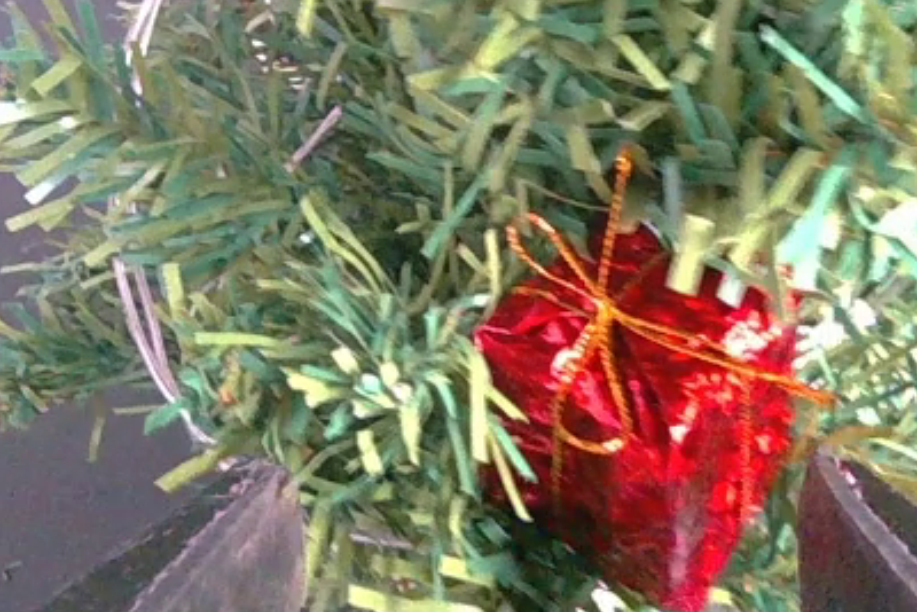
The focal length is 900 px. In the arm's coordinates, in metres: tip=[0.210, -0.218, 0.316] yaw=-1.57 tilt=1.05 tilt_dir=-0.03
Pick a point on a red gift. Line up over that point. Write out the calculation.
Red gift: at (652, 393)
Spot straight below the gripper: (550, 553)
Gap right in the picture: about 0.010 m
Gap up in the picture: about 0.012 m
Picture right, in the arm's axes = (cos(yaw), sin(yaw)) = (cos(-1.57), sin(-1.57)) = (0.001, -1.000)
Picture up, in the arm's axes = (-sin(yaw), cos(yaw)) = (1.000, 0.001)
Move = gap right * picture right + gap up * picture up = 0.010 * (0.001, -1.000) + 0.012 * (1.000, 0.001) = (0.012, -0.010) m
New position = tip + move = (0.210, -0.218) + (0.012, -0.010) = (0.222, -0.228) m
Distance to move = sqrt(0.012^2 + (-0.010)^2) = 0.016 m
Lined up before the move (within 0.02 m)? 0.016 < 0.02, so yes
